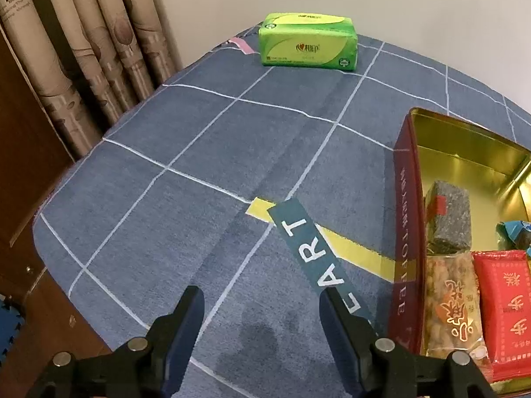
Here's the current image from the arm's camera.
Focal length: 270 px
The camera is 7.1 in above the tabletop.
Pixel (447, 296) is 1.3 in above the tabletop.
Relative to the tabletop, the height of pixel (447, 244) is 0.9 in.
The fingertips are 2.0 in off the tabletop.
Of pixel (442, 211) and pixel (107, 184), pixel (107, 184) is lower.
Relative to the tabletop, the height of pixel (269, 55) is 0.7 in.
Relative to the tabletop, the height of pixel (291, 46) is 1.3 in.
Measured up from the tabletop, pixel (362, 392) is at 4.0 in.
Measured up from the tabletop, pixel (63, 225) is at 0.0 in.
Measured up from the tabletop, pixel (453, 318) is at 1.4 in.
